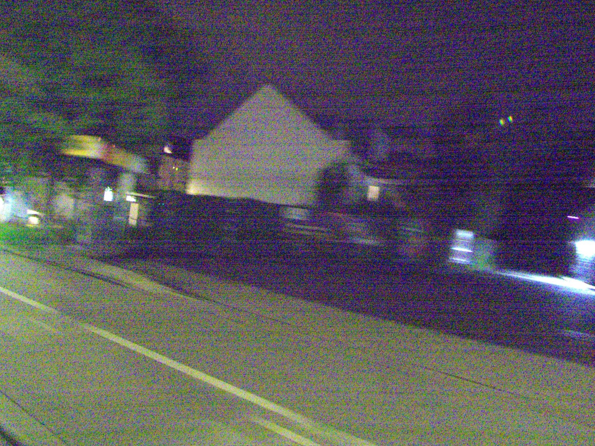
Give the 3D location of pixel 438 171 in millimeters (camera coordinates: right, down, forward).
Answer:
(9677, -3397, 25819)

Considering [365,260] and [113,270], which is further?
[365,260]

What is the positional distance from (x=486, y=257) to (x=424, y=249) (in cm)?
1274

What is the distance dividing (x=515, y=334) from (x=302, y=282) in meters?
4.42

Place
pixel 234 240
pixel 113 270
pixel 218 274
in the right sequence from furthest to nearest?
pixel 234 240 > pixel 218 274 > pixel 113 270

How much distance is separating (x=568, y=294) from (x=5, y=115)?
17944 millimetres

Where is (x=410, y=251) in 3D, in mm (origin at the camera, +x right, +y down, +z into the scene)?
(4271, 1028, 14061)

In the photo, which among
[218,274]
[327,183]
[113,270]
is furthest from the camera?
[327,183]

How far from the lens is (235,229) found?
12666mm

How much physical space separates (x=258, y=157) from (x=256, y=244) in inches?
350

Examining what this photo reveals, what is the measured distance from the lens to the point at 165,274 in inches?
309

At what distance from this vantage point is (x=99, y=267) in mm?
7202

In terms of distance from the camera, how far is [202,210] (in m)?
12.6

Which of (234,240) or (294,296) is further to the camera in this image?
(234,240)

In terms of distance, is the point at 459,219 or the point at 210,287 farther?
the point at 459,219

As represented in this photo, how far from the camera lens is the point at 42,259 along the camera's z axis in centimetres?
785

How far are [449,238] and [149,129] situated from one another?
13.4 m

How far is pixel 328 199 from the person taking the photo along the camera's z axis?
59.8 feet

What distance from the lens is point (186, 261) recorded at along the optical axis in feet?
33.1

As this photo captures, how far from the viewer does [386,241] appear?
14.5m

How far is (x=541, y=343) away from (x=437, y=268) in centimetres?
1018

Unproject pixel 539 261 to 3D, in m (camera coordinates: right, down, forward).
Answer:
(23.38, 3.58, 36.50)

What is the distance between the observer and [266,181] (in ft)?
66.2
